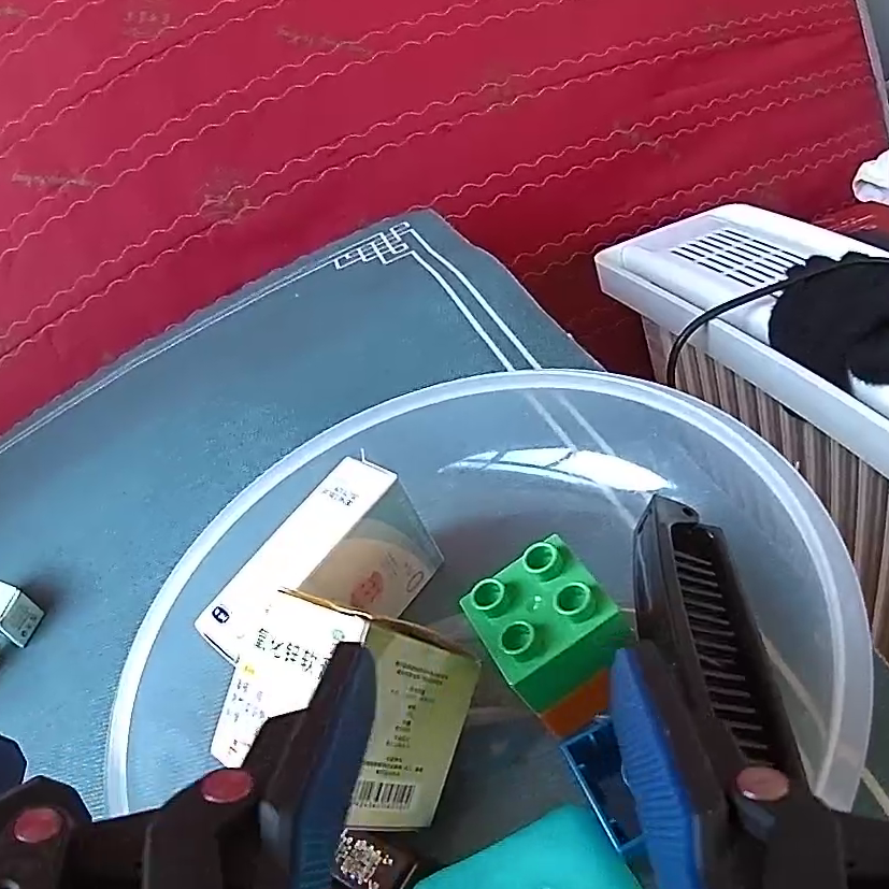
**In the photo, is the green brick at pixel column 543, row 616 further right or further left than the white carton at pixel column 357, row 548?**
right

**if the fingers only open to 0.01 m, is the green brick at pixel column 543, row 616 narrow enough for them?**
no

